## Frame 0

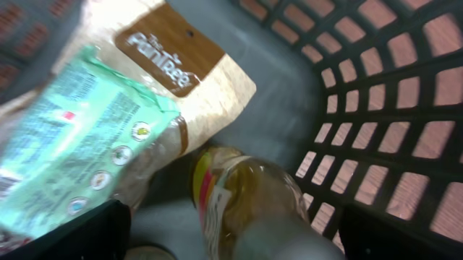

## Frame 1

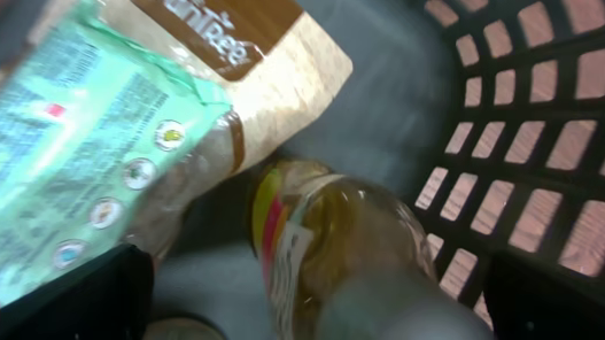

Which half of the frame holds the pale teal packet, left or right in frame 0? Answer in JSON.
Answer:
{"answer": "left"}
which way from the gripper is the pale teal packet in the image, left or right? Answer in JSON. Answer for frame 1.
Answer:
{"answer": "left"}
